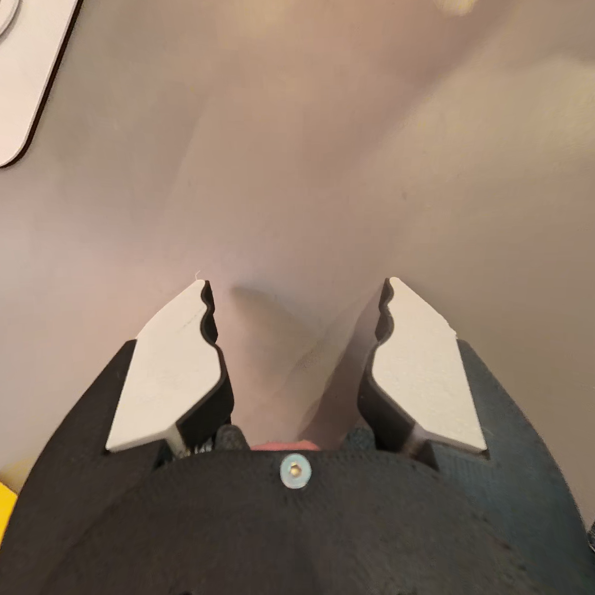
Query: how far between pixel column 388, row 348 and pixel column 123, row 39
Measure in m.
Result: 0.262 metres
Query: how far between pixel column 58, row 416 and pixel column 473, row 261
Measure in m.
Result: 0.280 metres
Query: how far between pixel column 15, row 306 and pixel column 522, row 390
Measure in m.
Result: 0.325 metres
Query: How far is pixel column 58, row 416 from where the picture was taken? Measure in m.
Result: 0.171 metres
